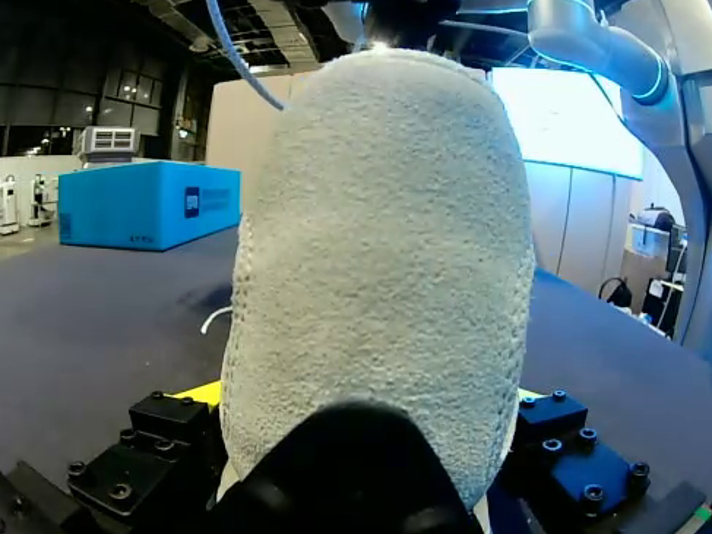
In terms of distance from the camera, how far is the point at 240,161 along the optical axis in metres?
2.49

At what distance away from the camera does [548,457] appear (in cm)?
5.2

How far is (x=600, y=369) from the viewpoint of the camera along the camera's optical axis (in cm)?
16.6

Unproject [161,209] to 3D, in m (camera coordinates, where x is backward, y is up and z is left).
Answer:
(-0.405, 0.087, 0.301)

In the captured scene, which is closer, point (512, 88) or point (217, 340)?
point (217, 340)

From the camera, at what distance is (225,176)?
64.2 centimetres

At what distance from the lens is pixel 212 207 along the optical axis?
1.940 ft

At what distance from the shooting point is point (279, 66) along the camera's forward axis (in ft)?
17.50

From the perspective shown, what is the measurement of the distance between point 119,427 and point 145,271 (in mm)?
280

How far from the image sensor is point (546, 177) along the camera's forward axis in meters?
1.99

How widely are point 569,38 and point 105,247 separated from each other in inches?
32.90

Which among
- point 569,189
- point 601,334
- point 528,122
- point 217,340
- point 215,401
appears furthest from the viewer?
point 569,189

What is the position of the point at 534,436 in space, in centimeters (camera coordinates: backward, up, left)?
(-6.1, -4.4, -4.5)

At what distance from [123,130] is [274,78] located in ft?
5.47

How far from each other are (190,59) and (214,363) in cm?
711.0

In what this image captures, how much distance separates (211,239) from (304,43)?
5852 millimetres

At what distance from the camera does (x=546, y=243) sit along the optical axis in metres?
2.11

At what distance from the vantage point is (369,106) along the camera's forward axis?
0.06 meters

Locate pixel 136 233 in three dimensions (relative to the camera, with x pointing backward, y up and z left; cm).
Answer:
(-40.7, 5.3, 35.5)

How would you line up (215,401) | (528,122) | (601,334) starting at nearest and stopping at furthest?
(215,401)
(601,334)
(528,122)

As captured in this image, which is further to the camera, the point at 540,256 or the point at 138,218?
the point at 540,256
